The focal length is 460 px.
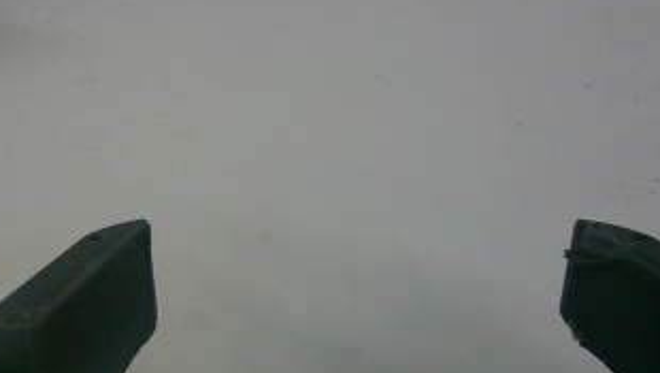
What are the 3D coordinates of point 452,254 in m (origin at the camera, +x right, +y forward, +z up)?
(0.048, 0.183, -0.027)

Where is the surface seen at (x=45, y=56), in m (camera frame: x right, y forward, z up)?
(-0.175, 0.282, 0.080)

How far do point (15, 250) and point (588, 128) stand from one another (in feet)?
0.870

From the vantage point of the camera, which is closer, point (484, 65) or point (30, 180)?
point (30, 180)

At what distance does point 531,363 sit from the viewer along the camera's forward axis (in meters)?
0.154

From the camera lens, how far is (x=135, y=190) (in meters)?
0.209

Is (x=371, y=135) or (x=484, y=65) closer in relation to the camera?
(x=371, y=135)

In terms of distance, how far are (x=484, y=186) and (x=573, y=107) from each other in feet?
0.243

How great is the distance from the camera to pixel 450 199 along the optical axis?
201 mm

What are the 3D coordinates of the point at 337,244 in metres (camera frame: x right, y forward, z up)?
(0.003, 0.187, -0.023)

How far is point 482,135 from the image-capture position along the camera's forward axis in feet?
0.741

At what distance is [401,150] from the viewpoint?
0.725ft

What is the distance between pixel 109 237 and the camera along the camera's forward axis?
0.082 meters

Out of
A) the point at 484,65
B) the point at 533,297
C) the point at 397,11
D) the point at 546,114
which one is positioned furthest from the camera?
the point at 397,11

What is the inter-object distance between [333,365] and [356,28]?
20.8 cm

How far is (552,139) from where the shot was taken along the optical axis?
222mm

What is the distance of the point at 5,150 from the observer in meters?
0.229

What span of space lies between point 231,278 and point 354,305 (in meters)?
0.049

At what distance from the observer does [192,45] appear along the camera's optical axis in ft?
0.930

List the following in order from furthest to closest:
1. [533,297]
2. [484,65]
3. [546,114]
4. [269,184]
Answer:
[484,65] > [546,114] > [269,184] > [533,297]

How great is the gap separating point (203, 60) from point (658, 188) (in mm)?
239

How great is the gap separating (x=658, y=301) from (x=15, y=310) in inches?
3.73

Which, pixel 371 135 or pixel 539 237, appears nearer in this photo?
pixel 539 237
